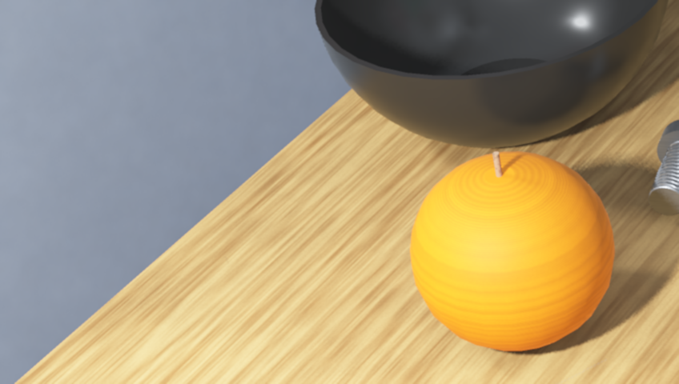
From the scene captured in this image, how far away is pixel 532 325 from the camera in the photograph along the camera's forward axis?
67.4 centimetres

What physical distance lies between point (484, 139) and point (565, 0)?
12.4cm

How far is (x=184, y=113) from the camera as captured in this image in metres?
1.319

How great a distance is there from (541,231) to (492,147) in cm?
15.3

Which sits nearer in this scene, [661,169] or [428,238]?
[428,238]

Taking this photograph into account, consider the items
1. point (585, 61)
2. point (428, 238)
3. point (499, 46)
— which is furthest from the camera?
point (499, 46)

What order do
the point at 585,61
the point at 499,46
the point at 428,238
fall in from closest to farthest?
the point at 428,238 < the point at 585,61 < the point at 499,46

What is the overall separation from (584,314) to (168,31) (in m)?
0.659

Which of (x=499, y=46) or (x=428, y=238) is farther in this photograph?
(x=499, y=46)

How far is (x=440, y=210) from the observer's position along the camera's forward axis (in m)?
0.681

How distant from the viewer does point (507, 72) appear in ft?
2.472

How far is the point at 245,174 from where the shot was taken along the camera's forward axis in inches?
54.80

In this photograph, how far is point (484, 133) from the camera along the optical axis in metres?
0.784

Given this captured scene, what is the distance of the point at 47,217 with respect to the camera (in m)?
1.231

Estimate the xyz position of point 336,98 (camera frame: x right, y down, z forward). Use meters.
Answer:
(-0.002, -0.076, 1.463)

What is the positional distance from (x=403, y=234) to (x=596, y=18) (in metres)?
0.162

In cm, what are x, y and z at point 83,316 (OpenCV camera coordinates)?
(-18.3, 8.9, 128.3)

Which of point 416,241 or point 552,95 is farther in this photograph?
point 552,95

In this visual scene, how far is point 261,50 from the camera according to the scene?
1.372m

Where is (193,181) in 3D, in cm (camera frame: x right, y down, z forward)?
(-11.0, -0.8, 134.5)

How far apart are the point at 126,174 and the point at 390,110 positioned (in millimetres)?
522

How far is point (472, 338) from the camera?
68.8 centimetres

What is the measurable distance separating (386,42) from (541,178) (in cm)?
21.4
